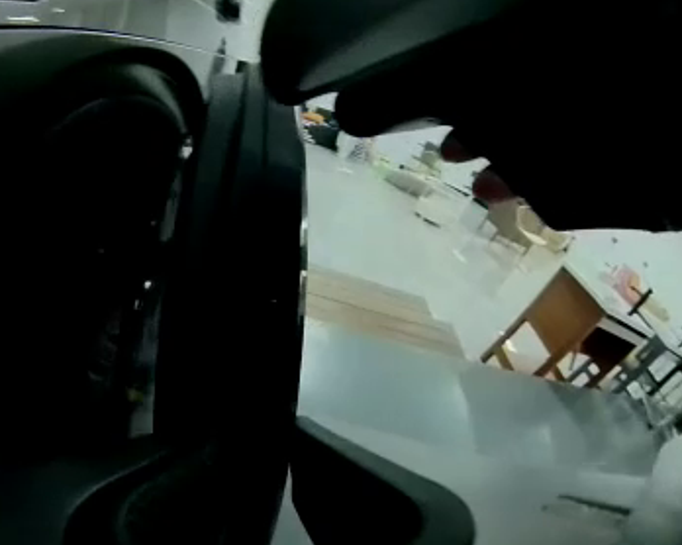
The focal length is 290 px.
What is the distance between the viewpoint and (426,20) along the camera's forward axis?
54mm

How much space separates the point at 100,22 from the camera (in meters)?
0.092

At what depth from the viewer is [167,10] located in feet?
0.468

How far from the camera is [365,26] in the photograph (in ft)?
0.174
